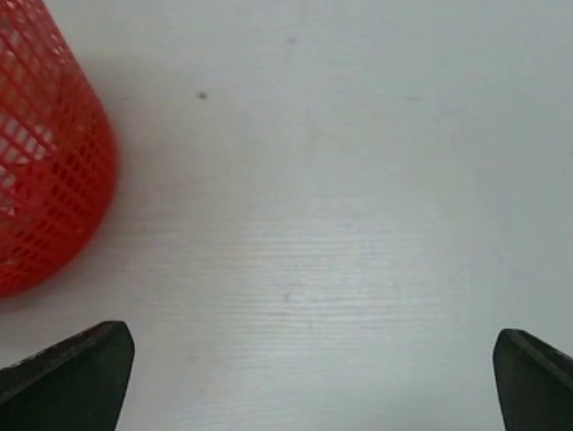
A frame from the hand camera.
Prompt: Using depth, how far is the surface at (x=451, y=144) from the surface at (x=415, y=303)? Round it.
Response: ~11 centimetres

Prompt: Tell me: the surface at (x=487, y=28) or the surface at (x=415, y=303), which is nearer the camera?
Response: The surface at (x=415, y=303) is nearer the lens.

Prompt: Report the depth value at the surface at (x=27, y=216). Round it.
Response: Approximately 35 centimetres.

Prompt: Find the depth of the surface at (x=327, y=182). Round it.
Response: Maybe 41 centimetres.

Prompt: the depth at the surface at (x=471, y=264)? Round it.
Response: Roughly 37 centimetres.

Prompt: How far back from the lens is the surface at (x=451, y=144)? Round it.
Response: The camera is 40 centimetres from the surface at (x=451, y=144).

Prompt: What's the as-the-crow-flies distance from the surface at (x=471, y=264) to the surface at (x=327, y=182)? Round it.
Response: About 11 centimetres apart.

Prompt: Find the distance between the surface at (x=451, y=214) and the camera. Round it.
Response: Depth: 38 centimetres.

